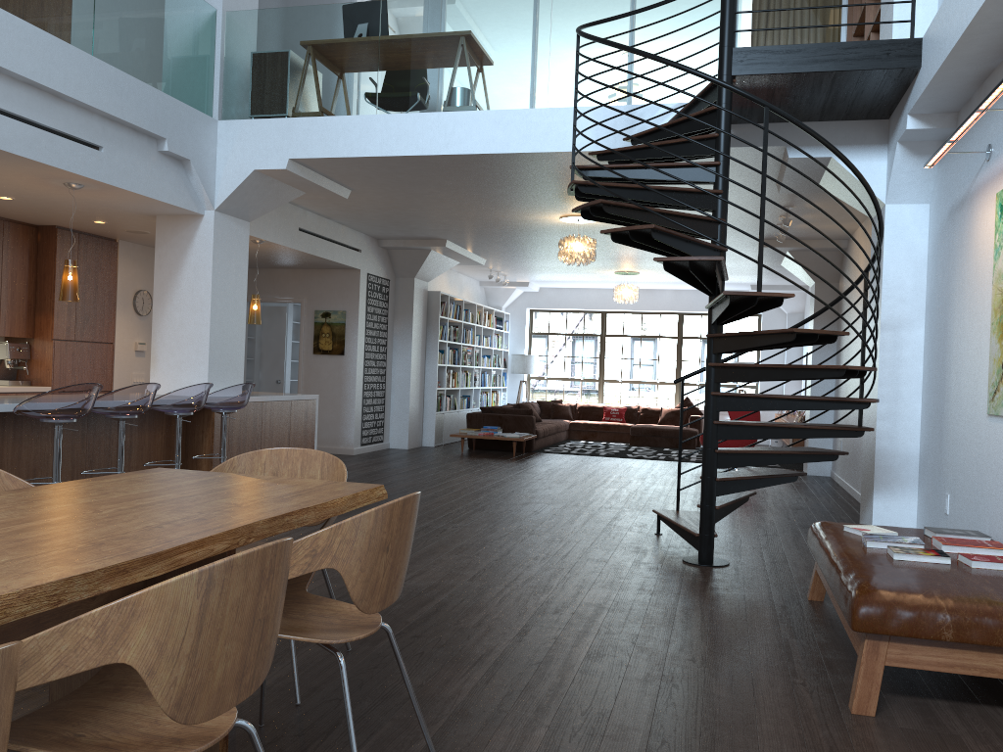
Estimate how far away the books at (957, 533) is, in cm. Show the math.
Edge pixels: (924, 534), (989, 535)
True size ≈ 32.0 cm
Size in the image = sqrt((989 - 924)^2 + (535 - 534)^2) = 65 px
Focal length ≈ 870 px
Depth = focal length * true size / size in the image = 870 * 32.0 / 65 = 428.3 cm
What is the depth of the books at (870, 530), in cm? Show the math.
Edge pixels: (843, 530), (893, 530)
True size ≈ 24.8 cm
Size in the image = 893 - 843 = 50 px
Depth = focal length * true size / size in the image = 870 * 24.8 / 50 = 431.5 cm
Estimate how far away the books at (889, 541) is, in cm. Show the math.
Edge pixels: (862, 540), (922, 540)
True size ≈ 28.1 cm
Size in the image = 922 - 862 = 60 px
Depth = focal length * true size / size in the image = 870 * 28.1 / 60 = 407.4 cm
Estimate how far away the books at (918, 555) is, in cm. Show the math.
Edge pixels: (886, 552), (950, 557)
True size ≈ 27.4 cm
Size in the image = sqrt((950 - 886)^2 + (557 - 552)^2) = 64 px
Depth = focal length * true size / size in the image = 870 * 27.4 / 64 = 372.5 cm
